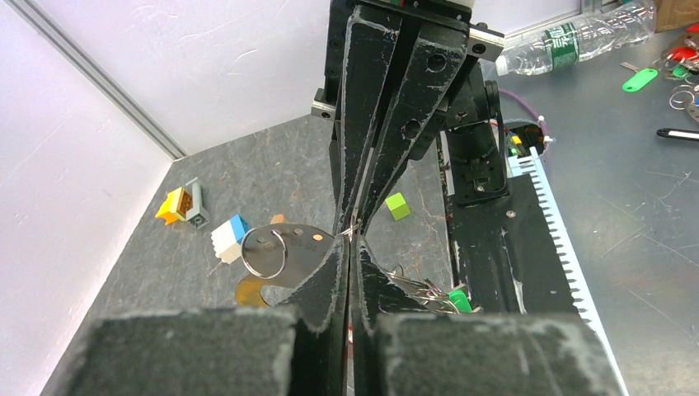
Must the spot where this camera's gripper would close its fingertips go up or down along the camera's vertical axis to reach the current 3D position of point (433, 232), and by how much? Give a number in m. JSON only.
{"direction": "down", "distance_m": 0.026}

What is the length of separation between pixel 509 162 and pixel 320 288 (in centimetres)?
48.1

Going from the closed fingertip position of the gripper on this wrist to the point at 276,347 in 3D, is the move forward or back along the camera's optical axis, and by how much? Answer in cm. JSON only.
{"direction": "back", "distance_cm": 11.7}

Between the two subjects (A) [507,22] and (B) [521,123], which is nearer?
(B) [521,123]

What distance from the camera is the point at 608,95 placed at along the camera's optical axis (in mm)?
505

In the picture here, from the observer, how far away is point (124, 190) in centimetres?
84.3

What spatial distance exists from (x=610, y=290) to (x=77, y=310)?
0.877m

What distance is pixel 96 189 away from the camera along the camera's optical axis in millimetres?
781

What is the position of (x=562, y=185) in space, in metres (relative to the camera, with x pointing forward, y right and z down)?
(0.447, 0.262, -0.018)

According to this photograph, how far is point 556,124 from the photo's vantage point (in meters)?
0.510

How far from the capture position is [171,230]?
2.458ft

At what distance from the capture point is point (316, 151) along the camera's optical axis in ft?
2.348

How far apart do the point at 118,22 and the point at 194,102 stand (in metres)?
0.214

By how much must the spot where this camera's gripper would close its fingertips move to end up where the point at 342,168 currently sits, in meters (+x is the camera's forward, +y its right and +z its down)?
(0.030, -0.004, -0.034)

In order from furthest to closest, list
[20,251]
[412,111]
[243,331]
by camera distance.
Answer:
[20,251] → [412,111] → [243,331]

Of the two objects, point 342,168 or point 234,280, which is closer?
point 342,168

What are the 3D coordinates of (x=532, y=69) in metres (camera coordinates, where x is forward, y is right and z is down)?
(0.573, 0.288, -0.210)

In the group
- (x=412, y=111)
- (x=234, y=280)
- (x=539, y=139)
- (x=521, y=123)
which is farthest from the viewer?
(x=234, y=280)

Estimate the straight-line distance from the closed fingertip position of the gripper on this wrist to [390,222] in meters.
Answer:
0.379

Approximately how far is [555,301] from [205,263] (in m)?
0.545

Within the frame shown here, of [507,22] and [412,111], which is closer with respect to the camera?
[412,111]

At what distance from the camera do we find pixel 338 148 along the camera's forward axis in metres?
0.216

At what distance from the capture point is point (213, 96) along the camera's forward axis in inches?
33.74

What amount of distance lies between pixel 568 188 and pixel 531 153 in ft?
0.266

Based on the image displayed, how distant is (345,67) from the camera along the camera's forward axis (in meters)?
0.158

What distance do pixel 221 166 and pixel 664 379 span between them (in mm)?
819

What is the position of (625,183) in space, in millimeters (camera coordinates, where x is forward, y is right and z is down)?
(414, 317, -18)
